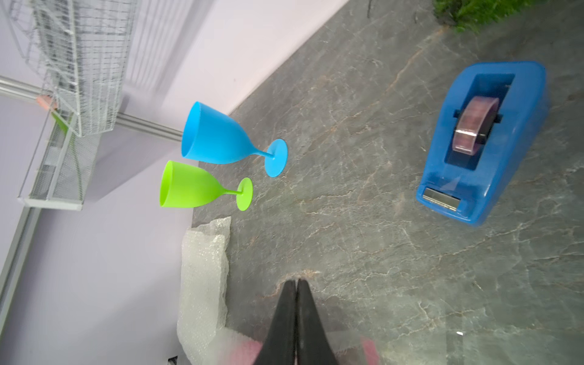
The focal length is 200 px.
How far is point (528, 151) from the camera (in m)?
0.164
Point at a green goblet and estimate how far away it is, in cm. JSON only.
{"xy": [191, 188], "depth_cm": 37.8}
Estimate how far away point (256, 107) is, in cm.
52.4
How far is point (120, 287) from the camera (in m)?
0.620
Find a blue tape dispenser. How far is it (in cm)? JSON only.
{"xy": [495, 107], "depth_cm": 14.9}
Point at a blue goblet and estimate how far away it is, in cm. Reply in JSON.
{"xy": [216, 140], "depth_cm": 30.4}
